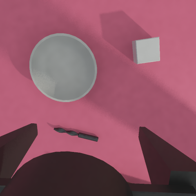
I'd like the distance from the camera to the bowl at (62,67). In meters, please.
0.246 m
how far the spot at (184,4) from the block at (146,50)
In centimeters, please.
8.5 cm
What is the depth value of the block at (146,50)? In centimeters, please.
20.7 cm
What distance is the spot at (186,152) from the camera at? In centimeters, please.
28.3 cm
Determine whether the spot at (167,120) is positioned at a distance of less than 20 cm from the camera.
no
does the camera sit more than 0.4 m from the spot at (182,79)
no
